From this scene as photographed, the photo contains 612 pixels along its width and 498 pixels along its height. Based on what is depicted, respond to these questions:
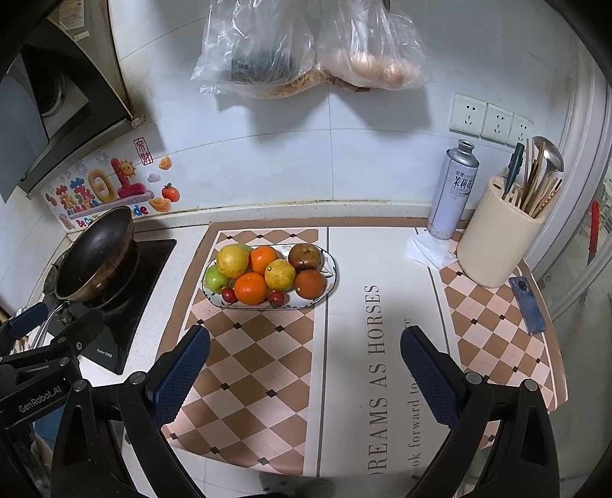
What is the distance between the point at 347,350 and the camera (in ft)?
1.227

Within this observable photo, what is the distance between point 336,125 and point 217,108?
251 millimetres

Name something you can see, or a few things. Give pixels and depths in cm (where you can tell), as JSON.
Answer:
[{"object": "utensil holder", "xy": [497, 238], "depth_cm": 33.6}, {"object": "yellow lemon", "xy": [232, 261], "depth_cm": 41.1}, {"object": "black wok", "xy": [96, 257]}, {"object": "green apple", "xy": [216, 279], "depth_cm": 43.5}, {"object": "phone", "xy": [528, 307]}, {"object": "oval patterned plate", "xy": [333, 282], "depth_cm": 43.7}]

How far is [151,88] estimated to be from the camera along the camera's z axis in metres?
0.331

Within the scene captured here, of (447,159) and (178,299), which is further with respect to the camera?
(178,299)

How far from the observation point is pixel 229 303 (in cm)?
43.9

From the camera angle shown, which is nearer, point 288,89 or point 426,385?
point 426,385

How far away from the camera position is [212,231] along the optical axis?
611 mm

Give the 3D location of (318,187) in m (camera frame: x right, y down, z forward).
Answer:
(0.033, -0.174, 0.547)

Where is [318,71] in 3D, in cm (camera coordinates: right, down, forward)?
(2.4, -31.9, 30.5)

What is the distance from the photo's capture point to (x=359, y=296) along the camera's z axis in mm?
442

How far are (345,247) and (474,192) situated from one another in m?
0.390

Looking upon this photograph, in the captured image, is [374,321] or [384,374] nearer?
[384,374]

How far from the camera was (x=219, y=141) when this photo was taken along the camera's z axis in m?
0.455

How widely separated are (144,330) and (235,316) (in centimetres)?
23.0

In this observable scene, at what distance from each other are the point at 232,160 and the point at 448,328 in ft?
1.894

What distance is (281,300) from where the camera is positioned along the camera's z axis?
0.408 metres

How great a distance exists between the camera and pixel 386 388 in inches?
12.70
